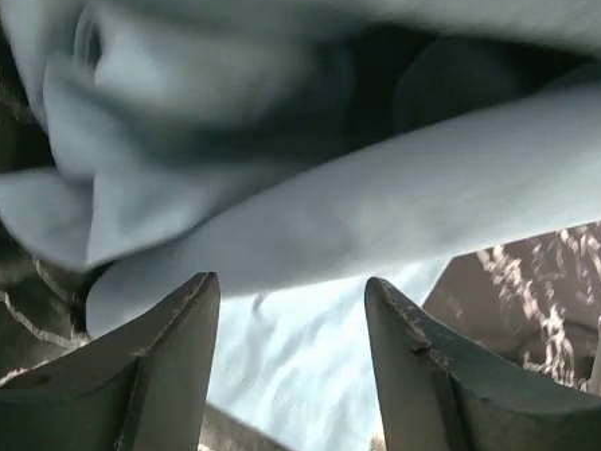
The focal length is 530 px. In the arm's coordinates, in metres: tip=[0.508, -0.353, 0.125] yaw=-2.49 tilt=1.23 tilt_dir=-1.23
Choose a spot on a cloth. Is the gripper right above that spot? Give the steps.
Cloth: pixel (225, 156)
Spot straight below the gripper: (136, 311)
Error right in the image: about 0.027 m
Error up in the image: about 0.071 m
Image right, in the arm's axes = (cos(yaw), sin(yaw)) = (cos(-2.49), sin(-2.49)) = (-0.795, -0.606)
Image up, in the arm's axes = (-sin(yaw), cos(yaw)) = (0.606, -0.795)
Move = error right * image right + error up * image up = 0.027 * (-0.795, -0.606) + 0.071 * (0.606, -0.795) = (0.022, -0.073) m
New position = tip + move = (0.508, -0.353) + (0.022, -0.073) = (0.530, -0.426) m
Distance to move = sqrt(0.022^2 + (-0.073)^2) = 0.076 m
Lined up (within 0.02 m)? 0.076 >= 0.02, so no
